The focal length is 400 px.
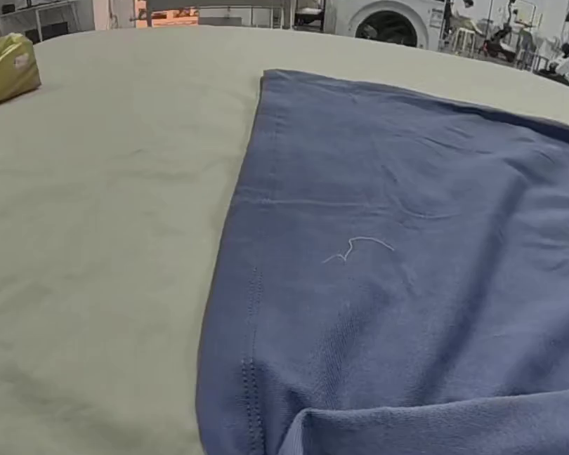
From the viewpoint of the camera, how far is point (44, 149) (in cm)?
26.3

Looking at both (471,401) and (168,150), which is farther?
(168,150)

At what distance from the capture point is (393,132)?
0.332 metres

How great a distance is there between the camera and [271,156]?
0.860ft

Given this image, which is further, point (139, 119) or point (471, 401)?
point (139, 119)

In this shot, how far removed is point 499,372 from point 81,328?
17.4cm

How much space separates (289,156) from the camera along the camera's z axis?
0.265 metres

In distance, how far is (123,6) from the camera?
6010 mm

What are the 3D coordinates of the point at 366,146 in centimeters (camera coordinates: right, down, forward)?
(6.2, -6.3, 29.8)

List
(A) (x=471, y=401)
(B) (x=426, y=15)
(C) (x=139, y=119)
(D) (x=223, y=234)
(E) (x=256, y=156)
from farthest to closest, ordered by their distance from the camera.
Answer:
1. (B) (x=426, y=15)
2. (C) (x=139, y=119)
3. (E) (x=256, y=156)
4. (D) (x=223, y=234)
5. (A) (x=471, y=401)

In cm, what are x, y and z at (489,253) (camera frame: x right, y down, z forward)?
(10.9, 1.1, 19.5)

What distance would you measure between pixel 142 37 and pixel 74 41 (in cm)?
19.6

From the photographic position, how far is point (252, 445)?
12.1 centimetres

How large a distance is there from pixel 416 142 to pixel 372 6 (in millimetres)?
2016

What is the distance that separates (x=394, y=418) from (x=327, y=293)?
0.057 metres

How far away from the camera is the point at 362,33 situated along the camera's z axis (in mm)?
2069

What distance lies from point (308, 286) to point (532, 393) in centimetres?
11.4

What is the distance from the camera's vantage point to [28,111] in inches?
13.52

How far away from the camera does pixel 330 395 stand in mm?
135

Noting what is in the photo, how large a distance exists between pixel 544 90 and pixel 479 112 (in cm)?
58.0

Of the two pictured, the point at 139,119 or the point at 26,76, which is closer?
the point at 139,119

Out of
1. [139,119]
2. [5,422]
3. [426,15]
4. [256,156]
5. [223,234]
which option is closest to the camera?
[5,422]

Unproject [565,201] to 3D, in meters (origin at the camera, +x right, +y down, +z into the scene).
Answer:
(0.224, -0.030, 0.270)
